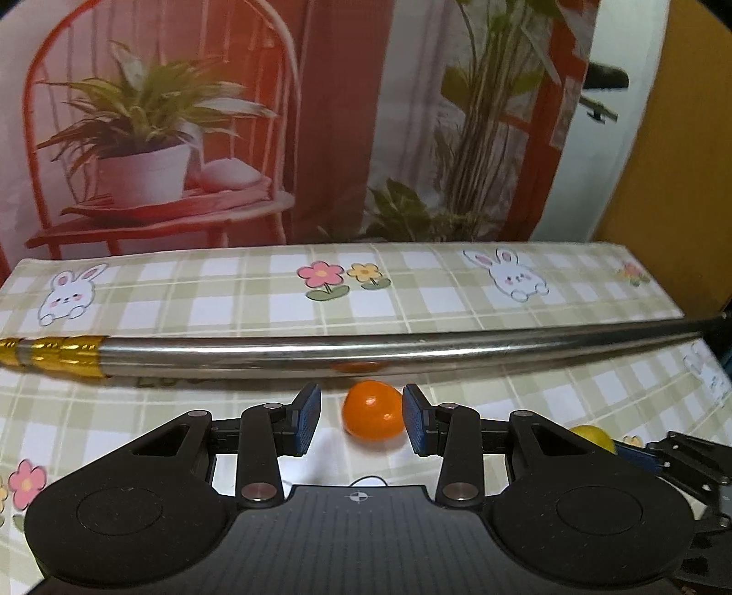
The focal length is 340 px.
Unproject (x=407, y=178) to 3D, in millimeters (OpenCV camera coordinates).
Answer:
(76, -208, 517)

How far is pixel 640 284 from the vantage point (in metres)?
0.376

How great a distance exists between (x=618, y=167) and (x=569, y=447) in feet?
4.142

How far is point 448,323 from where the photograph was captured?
10.87 inches

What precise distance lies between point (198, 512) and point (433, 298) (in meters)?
0.271

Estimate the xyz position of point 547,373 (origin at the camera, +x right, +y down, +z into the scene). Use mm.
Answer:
(154, 54, 245)

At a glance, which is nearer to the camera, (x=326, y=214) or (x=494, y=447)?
(x=494, y=447)

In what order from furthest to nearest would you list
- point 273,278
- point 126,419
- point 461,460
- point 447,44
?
point 447,44
point 273,278
point 126,419
point 461,460

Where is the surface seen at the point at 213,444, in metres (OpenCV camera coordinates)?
(-0.043, 0.040, 0.088)

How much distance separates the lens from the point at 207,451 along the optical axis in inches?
3.15

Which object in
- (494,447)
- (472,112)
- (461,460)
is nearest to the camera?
(461,460)

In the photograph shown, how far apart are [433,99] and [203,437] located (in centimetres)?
51.0

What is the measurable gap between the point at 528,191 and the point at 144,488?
0.694 metres

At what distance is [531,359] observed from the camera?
23.9 centimetres

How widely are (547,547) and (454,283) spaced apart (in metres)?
0.293

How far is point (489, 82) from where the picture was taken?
416 millimetres

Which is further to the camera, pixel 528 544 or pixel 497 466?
pixel 497 466

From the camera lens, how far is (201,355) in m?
0.196

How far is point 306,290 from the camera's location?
0.946 ft

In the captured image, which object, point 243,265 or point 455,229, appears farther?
point 455,229

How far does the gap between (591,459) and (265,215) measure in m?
0.511

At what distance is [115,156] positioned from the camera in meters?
0.347

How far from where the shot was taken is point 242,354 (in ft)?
0.658
